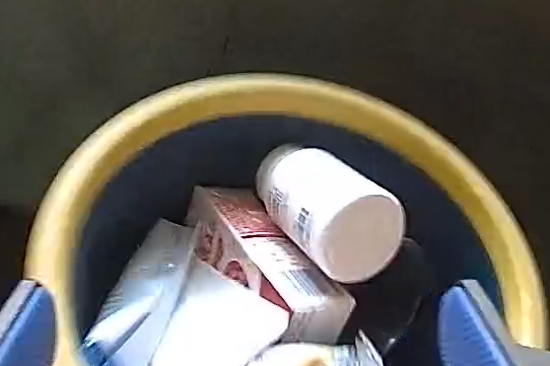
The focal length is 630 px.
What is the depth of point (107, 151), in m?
0.28
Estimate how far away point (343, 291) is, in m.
0.28
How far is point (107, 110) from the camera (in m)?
0.70
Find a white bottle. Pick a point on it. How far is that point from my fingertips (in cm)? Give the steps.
Where the fingertips would meet: pixel (246, 296), depth ≈ 13.1 cm
White bottle: pixel (345, 221), depth ≈ 27.2 cm
Forward = object depth − fingertip depth = 27.2 − 13.1 = 14.1 cm
Right of the fingertips ≈ 4.4 cm
Down from the fingertips ≈ 0.4 cm
Distance = √(forward² + right² + down²) = √(14.1² + 4.4² + 0.4²) = 14.8 cm
